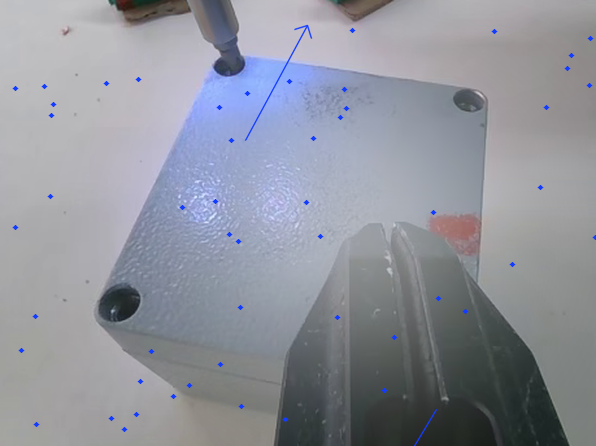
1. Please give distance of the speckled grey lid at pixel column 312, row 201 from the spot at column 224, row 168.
I get 0.020 m.
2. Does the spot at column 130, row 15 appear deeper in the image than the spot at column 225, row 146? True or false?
True
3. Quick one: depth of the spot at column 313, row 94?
It's about 0.117 m away.
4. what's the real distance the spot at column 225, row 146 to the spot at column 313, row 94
It's about 0.024 m.
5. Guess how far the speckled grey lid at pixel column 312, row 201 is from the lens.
The speckled grey lid at pixel column 312, row 201 sits about 0.102 m away.
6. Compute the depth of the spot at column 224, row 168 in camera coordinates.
Its depth is about 0.107 m.
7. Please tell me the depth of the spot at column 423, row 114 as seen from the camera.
Somewhere near 0.112 m.
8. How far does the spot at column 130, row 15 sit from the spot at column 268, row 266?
I get 0.160 m.
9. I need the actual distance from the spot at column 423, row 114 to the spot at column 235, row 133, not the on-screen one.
approx 0.042 m
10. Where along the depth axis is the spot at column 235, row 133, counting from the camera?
Close to 0.112 m.
